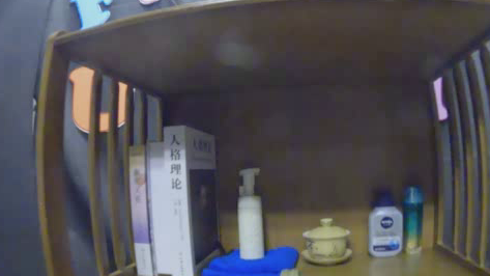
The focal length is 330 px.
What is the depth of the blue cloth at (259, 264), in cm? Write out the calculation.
Real size ~ 14.5 cm
Edges: (204, 268), (297, 262)
Size in pixels = sqrt((297 - 204)**2 + (268 - 262)**2) = 93 px
Distance from the camera = focal length * real size / size in pixels = 330 * 14.5 / 93 = 51.5 cm
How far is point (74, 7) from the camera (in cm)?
111.6
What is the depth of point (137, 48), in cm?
38.8
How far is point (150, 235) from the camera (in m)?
0.487
